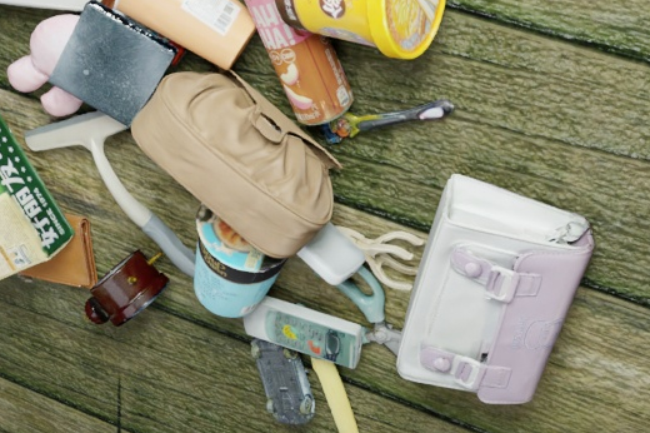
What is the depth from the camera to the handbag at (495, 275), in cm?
108.8
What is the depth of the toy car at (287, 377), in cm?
132.4
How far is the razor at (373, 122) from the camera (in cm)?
108.0
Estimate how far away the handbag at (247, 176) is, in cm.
109.0
